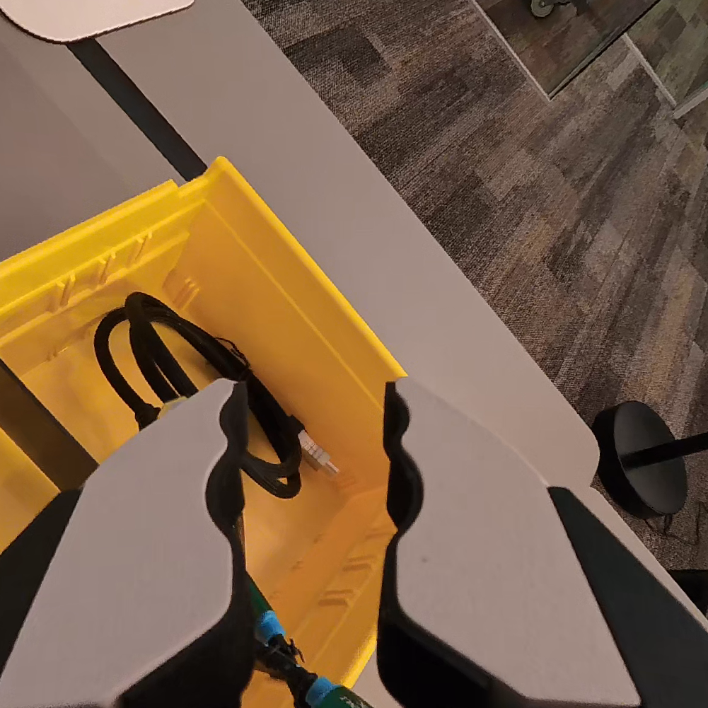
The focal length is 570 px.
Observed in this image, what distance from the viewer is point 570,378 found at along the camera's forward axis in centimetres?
187.2

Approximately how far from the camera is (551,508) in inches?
3.54

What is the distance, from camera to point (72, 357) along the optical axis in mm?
306

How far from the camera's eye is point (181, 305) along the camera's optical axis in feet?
1.157

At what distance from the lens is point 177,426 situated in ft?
0.352

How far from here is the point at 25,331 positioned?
0.825ft

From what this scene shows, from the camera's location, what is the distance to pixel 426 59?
214.5 centimetres

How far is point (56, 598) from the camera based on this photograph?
0.228 feet

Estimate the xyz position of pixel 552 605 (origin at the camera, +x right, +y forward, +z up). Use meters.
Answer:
(0.026, 0.072, -0.033)

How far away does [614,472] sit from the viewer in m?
1.739
